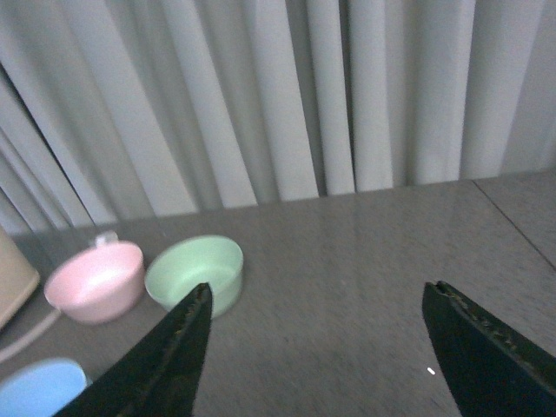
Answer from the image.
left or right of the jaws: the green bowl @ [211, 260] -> left
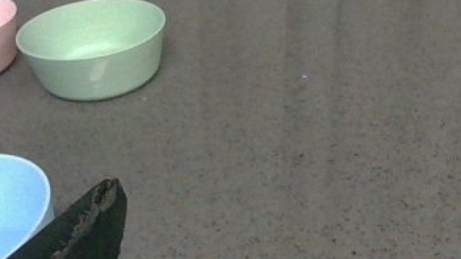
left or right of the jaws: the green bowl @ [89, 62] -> left
